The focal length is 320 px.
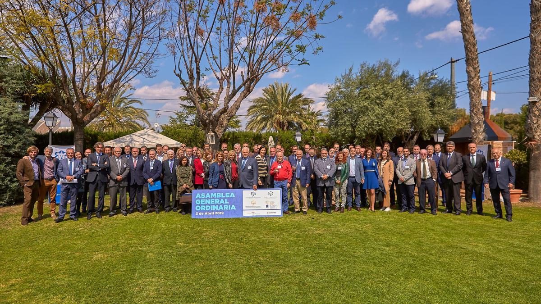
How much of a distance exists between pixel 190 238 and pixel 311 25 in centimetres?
1146

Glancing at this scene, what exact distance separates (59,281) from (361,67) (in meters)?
22.8

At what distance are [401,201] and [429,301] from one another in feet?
18.2

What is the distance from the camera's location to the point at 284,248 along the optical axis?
5.54 metres

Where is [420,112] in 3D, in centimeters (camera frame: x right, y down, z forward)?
(1039, -272, 2241)

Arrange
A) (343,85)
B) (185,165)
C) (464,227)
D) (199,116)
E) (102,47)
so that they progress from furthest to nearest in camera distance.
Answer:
1. (343,85)
2. (199,116)
3. (102,47)
4. (185,165)
5. (464,227)

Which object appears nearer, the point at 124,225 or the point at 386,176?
the point at 124,225

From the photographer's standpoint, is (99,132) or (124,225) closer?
(124,225)

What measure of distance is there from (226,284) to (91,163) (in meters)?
5.77

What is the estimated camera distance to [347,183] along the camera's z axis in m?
8.94

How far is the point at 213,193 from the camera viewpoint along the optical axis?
8.20 m

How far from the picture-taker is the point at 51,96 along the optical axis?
13984 mm

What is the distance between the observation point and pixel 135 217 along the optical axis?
26.8ft

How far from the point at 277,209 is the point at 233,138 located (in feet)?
51.9

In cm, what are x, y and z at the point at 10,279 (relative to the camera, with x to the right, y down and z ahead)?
(-352, 172, 437)

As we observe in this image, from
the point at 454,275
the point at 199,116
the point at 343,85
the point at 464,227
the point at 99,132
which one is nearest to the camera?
the point at 454,275

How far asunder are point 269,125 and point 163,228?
2443cm

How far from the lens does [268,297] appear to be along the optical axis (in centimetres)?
371

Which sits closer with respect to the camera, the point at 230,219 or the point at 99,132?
the point at 230,219

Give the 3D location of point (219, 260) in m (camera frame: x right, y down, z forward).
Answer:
(-0.78, 1.67, 4.96)

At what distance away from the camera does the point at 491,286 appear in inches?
156

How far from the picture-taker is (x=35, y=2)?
36.3ft

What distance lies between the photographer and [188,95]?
15.4 metres
